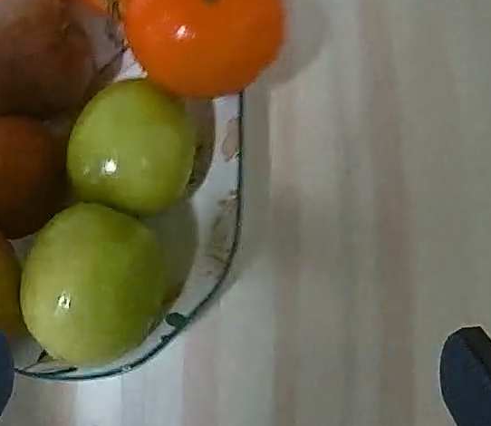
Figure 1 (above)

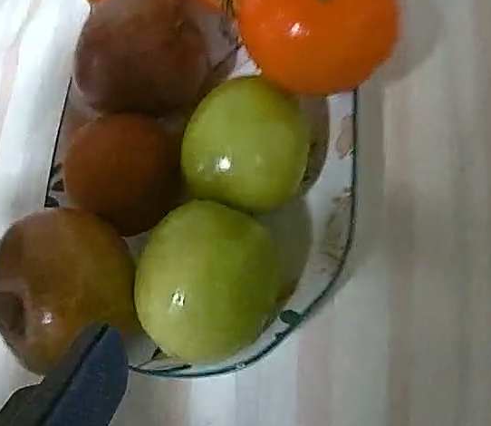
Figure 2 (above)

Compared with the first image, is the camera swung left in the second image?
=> yes
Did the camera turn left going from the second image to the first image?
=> no
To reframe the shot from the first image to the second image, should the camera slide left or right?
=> left
